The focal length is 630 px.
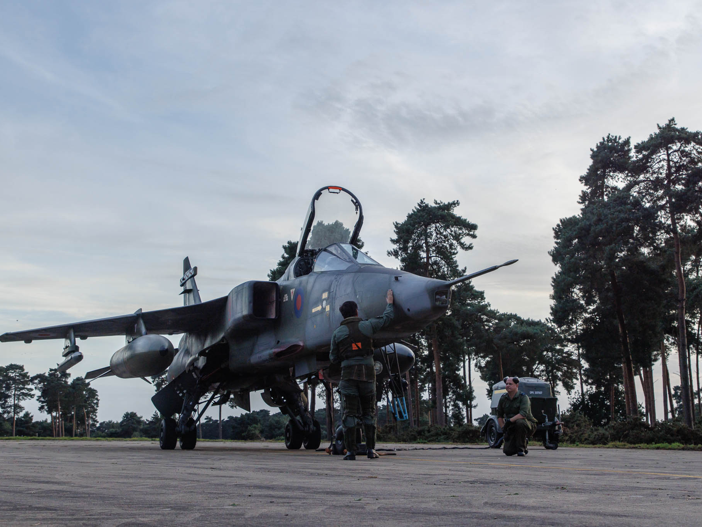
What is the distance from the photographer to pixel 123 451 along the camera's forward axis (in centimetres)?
1294

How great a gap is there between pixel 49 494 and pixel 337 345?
16.3ft

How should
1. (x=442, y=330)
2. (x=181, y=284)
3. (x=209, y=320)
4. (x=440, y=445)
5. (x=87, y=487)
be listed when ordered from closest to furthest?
(x=87, y=487) → (x=209, y=320) → (x=181, y=284) → (x=440, y=445) → (x=442, y=330)

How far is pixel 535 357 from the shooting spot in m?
56.3

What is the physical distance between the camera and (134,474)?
5.77 m

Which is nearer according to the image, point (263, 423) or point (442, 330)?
point (442, 330)

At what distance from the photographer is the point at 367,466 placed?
23.2ft

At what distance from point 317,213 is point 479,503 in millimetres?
9684

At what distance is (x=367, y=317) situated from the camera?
9601 mm

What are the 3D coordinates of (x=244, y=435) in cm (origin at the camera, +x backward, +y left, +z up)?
(-5776, 970, -1570)

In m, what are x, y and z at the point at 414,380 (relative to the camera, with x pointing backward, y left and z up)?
(-48.93, -4.94, -9.01)

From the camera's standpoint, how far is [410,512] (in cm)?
326

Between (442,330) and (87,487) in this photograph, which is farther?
(442,330)

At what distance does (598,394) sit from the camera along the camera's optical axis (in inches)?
2157

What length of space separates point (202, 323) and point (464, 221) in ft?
98.1

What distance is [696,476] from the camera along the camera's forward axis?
6.06 meters

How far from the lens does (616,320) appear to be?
129ft

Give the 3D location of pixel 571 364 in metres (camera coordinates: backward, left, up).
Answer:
(-61.06, -21.23, -9.73)

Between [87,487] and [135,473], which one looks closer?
[87,487]

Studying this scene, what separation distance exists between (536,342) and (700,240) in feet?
74.6

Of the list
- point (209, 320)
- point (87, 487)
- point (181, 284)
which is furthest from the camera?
point (181, 284)

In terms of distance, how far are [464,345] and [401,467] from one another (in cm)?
3712

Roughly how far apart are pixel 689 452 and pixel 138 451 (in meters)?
12.2
